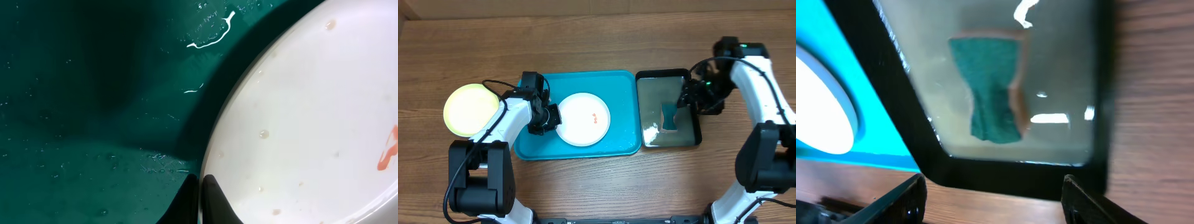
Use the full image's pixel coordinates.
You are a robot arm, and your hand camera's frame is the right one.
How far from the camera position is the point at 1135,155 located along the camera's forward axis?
0.588 ft

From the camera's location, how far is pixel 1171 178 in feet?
0.593

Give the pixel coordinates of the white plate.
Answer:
(821, 106)

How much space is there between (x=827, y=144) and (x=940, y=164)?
0.213 metres

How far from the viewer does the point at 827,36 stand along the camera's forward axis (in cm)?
21.4

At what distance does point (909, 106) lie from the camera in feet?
0.694

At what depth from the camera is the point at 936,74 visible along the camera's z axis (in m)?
0.197

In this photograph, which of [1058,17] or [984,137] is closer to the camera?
[1058,17]

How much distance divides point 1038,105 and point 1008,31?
2.69 inches

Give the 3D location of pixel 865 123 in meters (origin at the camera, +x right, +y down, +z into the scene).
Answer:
(-0.182, 0.018, 0.285)

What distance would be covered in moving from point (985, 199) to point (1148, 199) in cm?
19.7

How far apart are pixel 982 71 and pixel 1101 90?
0.321 ft

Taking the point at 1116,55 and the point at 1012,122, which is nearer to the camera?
the point at 1116,55

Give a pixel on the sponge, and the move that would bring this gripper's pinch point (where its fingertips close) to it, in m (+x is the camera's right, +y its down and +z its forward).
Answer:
(992,87), offset (-0.001, -0.056, 0.088)

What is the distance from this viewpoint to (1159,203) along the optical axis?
20.1 cm

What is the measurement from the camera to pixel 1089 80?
0.155m

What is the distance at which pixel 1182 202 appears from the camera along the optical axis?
0.628 ft

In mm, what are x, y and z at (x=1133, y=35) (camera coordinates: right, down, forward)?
(92, -50, 132)

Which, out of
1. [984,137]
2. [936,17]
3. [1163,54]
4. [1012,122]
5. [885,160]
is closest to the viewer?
[1163,54]
